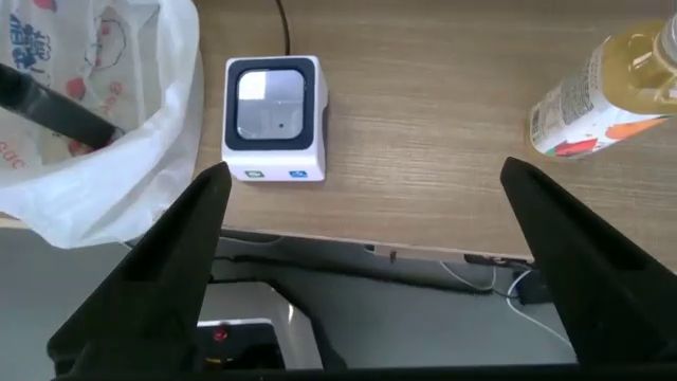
How far away does the surface at column 165, row 127 sit from the point where this was shot? -> Roughly 0.332m
Depth of the surface at column 108, row 265 from the viewer? -> Roughly 1.112m
Camera distance of the surface at column 455, row 126? -> Roughly 0.374m
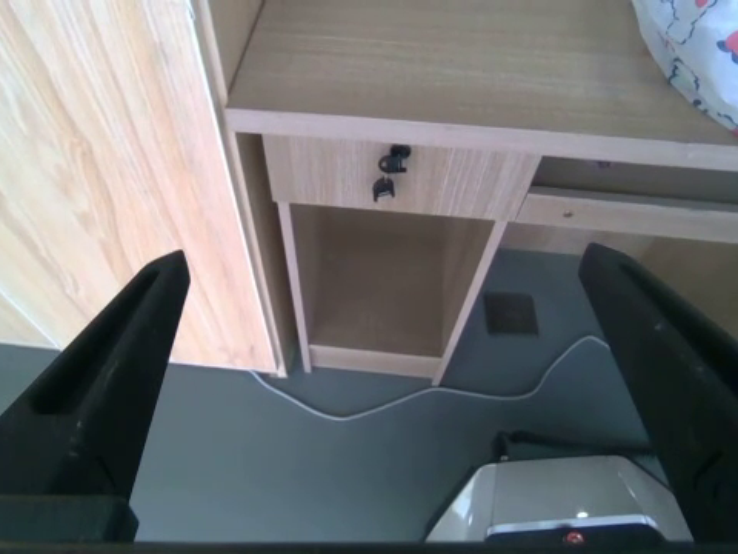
How far away does the surface at column 437, row 219 sit from the point where this was shot? -> Roughly 1.128m
Depth of the surface at column 315, row 308 from the viewer? -> Roughly 1.046m
Camera distance of the surface at column 219, row 291? -> Roughly 0.776m
